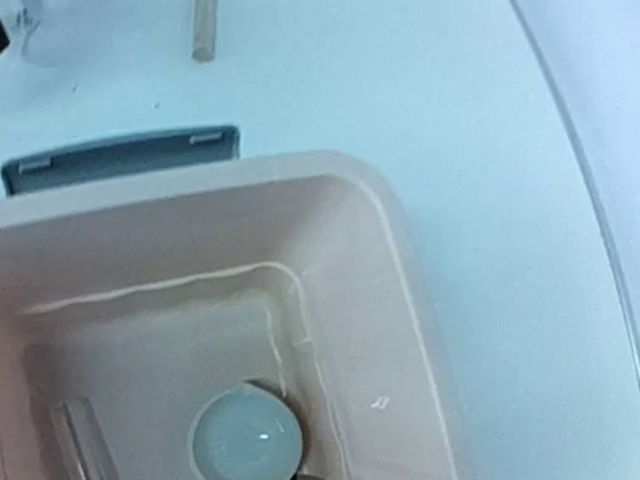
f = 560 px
> Where along the depth axis is the spot at (13,307), counting from the camera? Report lengths in centimeters.
Maybe 25.5 centimeters.
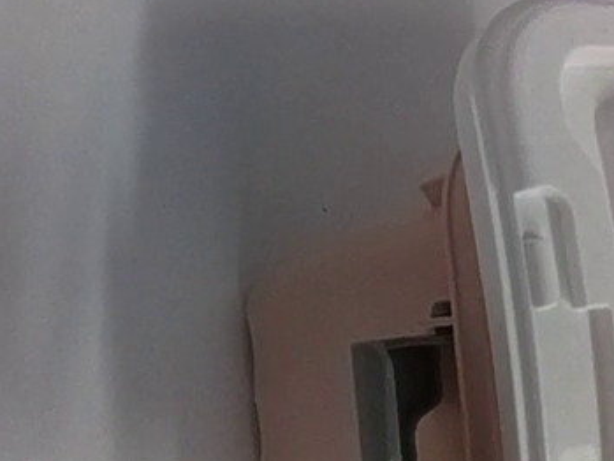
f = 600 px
> Where along the depth axis is the spot at (289,201), counting from the camera? Report lengths in centimeters.
Maybe 29.3 centimeters.
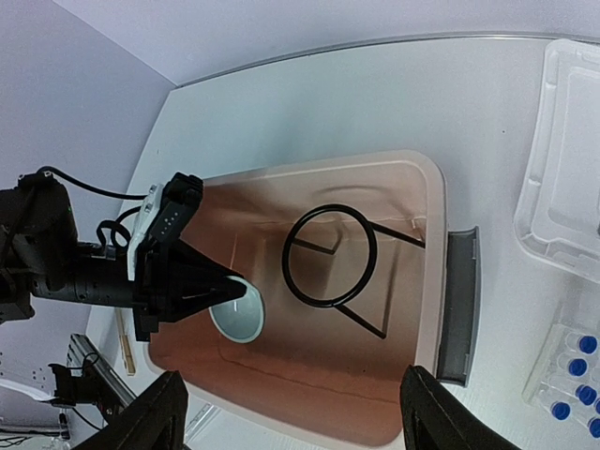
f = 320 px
> Where along the depth axis is the spot at (185,192), counting from the camera? Report lengths in centimeters.
Maybe 22.0 centimeters.
